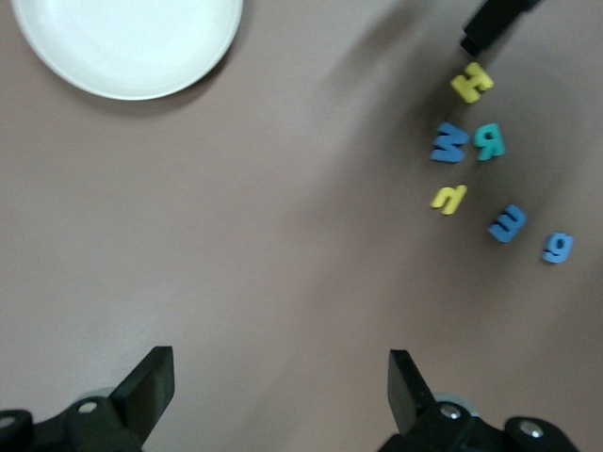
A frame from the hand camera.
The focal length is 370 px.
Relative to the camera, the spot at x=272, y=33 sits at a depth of 36.5 cm.
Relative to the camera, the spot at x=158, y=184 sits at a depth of 36.0 cm.
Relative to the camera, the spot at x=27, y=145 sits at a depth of 34.8 cm.
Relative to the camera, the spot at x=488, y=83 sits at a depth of 38.0 cm.
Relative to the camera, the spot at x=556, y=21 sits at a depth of 39.0 cm.
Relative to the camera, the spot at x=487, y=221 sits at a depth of 39.0 cm.
